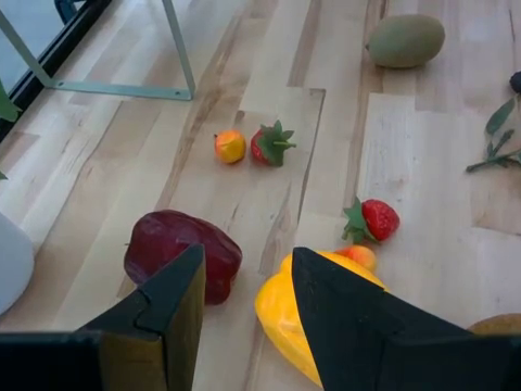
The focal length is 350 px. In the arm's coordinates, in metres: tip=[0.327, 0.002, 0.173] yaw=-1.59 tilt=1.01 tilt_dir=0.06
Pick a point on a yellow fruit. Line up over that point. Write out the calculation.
Yellow fruit: pixel (280, 308)
Going straight down, the gripper lands at: (260, 373)
Gap right in the image ≈ 0.014 m
Gap up in the image ≈ 0.022 m
Image right, in the arm's axes = (cos(yaw), sin(yaw)) = (cos(-1.59), sin(-1.59)) = (-0.019, -1.000)
Image up, in the arm's axes = (-sin(yaw), cos(yaw)) = (1.000, -0.019)
Move = gap right × image right + gap up × image up = 0.014 × (-0.019, -1.000) + 0.022 × (1.000, -0.019) = (0.022, -0.014) m
Goal = tip + move = (0.327, 0.002) + (0.022, -0.014) = (0.349, -0.012) m
Length of the move = √(0.022² + (-0.014)²) = 0.026 m
Lined up to begin with (within 0.02 m)? 0.026 ≥ 0.02, so no
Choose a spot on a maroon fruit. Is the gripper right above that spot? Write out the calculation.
Maroon fruit: pixel (165, 240)
Going straight down, the gripper lands at: (260, 373)
Gap right in the image ≈ -0.058 m
Gap up in the image ≈ 0.072 m
Image right, in the arm's axes = (cos(yaw), sin(yaw)) = (cos(-1.59), sin(-1.59)) = (-0.019, -1.000)
Image up, in the arm's axes = (-sin(yaw), cos(yaw)) = (1.000, -0.019)
Move = gap right × image right + gap up × image up = -0.058 × (-0.019, -1.000) + 0.072 × (1.000, -0.019) = (0.073, 0.057) m
Goal = tip + move = (0.327, 0.002) + (0.073, 0.057) = (0.400, 0.059) m
Length of the move = √(0.073² + 0.057²) = 0.093 m
Lined up (within 0.02 m)? 0.093 ≥ 0.02, so no
